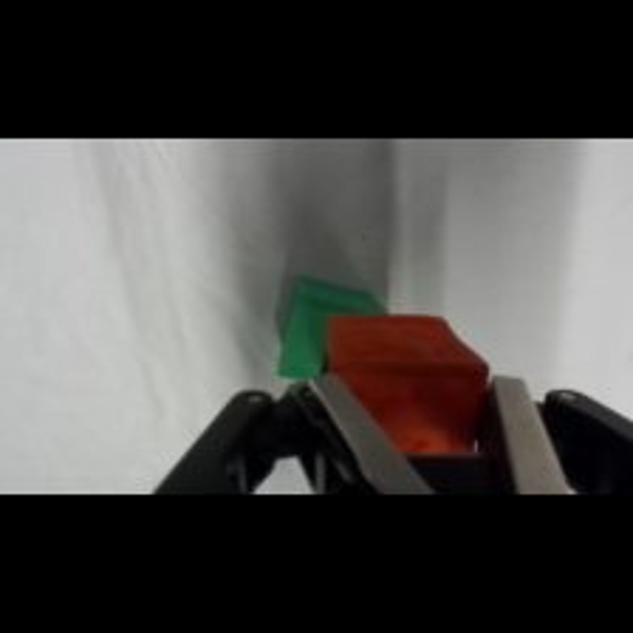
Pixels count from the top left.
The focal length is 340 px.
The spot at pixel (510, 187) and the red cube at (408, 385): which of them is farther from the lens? spot at pixel (510, 187)
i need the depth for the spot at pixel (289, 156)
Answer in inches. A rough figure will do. 9
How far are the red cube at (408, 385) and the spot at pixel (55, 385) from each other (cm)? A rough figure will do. 27
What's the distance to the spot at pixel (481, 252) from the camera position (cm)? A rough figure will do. 25
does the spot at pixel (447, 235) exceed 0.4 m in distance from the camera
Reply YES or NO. NO
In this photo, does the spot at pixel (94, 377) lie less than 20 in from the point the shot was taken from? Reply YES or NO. YES
